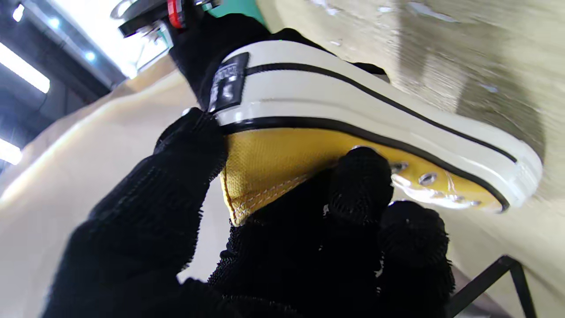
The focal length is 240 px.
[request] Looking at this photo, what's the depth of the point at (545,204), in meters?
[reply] 0.176
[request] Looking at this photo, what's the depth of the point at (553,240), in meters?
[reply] 0.191
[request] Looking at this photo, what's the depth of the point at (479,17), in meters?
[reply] 0.137
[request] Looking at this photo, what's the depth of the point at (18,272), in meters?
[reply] 0.573
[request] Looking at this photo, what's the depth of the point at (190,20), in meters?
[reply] 0.128
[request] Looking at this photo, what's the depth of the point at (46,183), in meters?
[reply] 0.661
